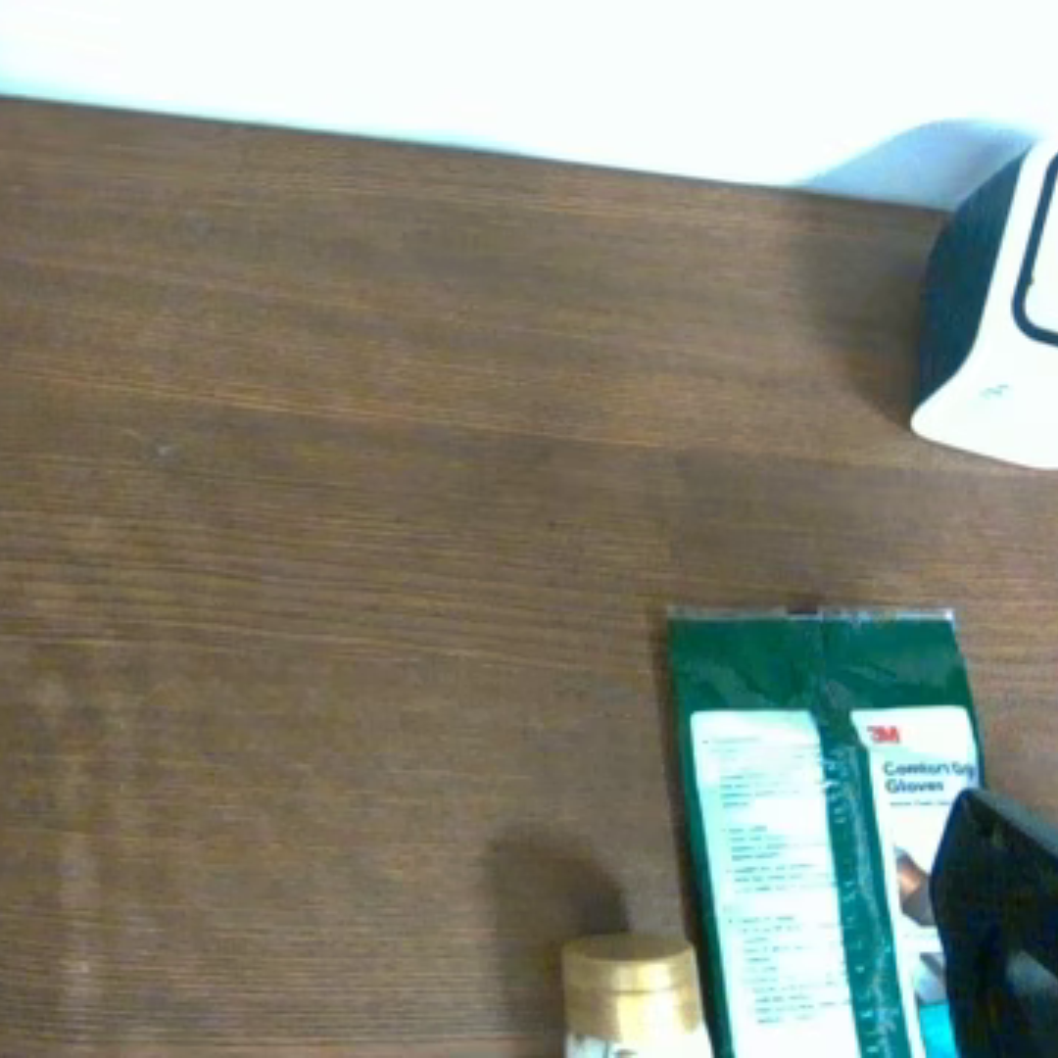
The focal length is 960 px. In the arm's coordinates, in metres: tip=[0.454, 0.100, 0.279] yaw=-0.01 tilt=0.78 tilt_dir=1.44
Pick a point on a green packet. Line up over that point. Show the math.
Green packet: pixel (824, 695)
Spot straight below the gripper: (310, 847)
Error right in the picture ≈ 0.214 m
Error up in the picture ≈ 0.063 m
Picture right, in the arm's axes = (cos(yaw), sin(yaw)) = (cos(-0.01), sin(-0.01)) = (1.000, -0.010)
Picture up, in the arm's axes = (-sin(yaw), cos(yaw)) = (0.010, 1.000)
Move = error right * picture right + error up * picture up = 0.214 * (1.000, -0.010) + 0.063 * (0.010, 1.000) = (0.215, 0.061) m
Target = tip + move = (0.454, 0.100) + (0.215, 0.061) = (0.669, 0.161) m
Distance to move = sqrt(0.215^2 + 0.061^2) = 0.223 m
Lined up before moving (within 0.02 m)? 0.223 >= 0.02, so no
